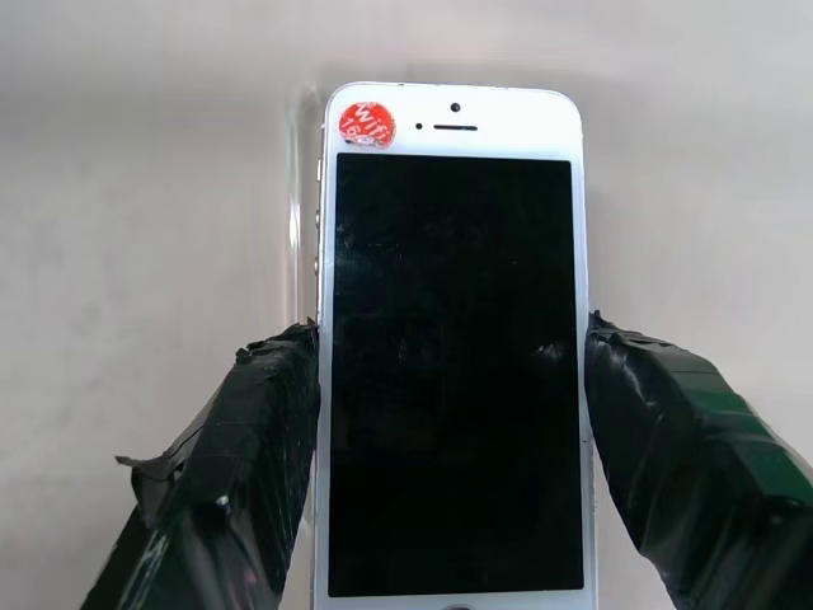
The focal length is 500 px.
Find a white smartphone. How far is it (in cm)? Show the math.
Position in the image: (451, 357)
Opposite edges: (320, 346), (584, 346)
Size in pixels = 584 − 320 = 264 px
Real size ≈ 5.2 cm
Distance = focal length × real size / size in pixels = 500 × 5.2 / 264 = 9.8 cm
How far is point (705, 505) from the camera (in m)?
0.060
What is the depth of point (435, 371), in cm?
9.8
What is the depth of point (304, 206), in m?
0.123
